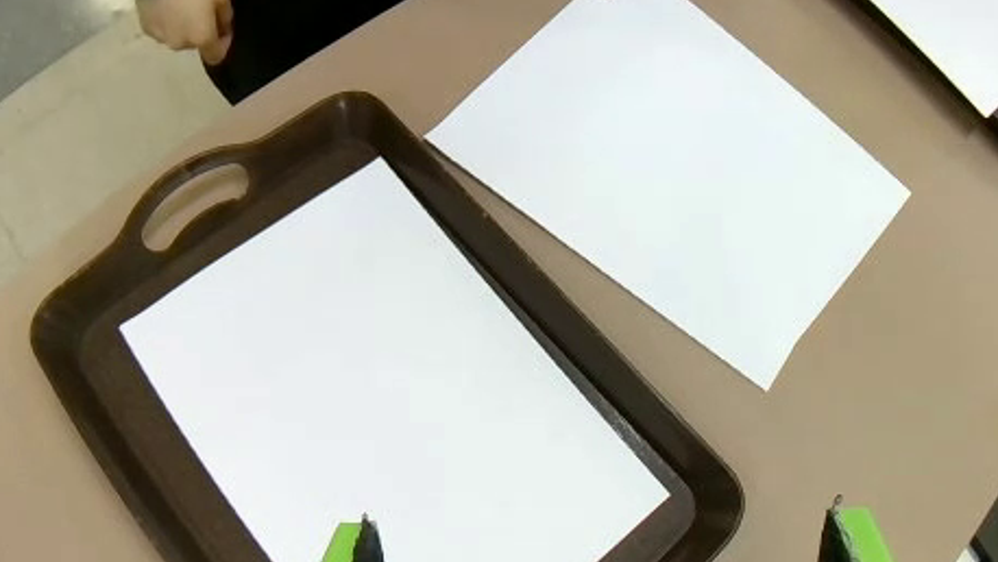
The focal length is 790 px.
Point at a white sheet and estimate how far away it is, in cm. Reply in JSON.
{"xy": [635, 129], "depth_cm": 58.1}
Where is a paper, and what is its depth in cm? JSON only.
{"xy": [338, 369], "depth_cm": 46.4}
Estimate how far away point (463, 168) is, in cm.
54.0
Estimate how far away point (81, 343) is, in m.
0.43
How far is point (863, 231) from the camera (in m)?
0.59
